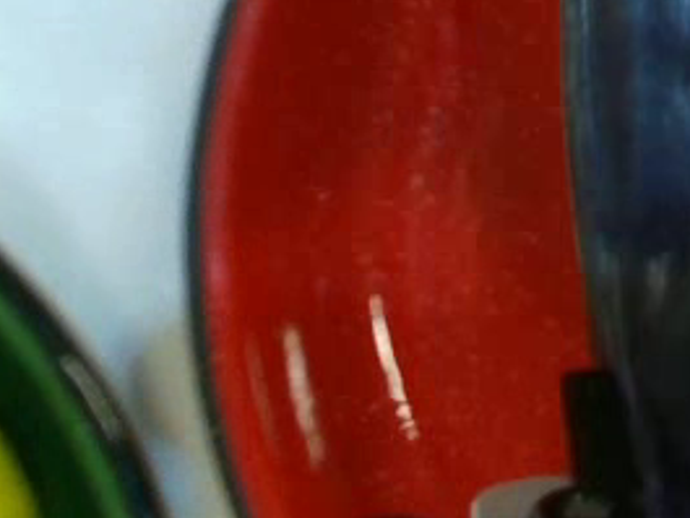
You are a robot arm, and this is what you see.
> Kindly provide the distance between the green plate at <84, 373> and the red plate at <386, 243>.
Roughly 5.7 centimetres in a straight line.
> Looking at this photo, what's the depth of pixel <381, 9>?
27.1 centimetres, roughly.
> Looking at this photo, what's the depth of the red plate at <386, 243>?
I'd estimate 28.0 centimetres.
> So how far away from us is the green plate at <84, 373> in this picture?
Roughly 26.4 centimetres.
> What is the true 3D distance from pixel <89, 292> to pixel <381, 9>?
Roughly 7.6 centimetres in a straight line.
> At what distance from the camera does pixel <204, 50> appear?
I'd estimate 29.3 centimetres.
> distance camera pixel <89, 292>
Roughly 29.3 centimetres.
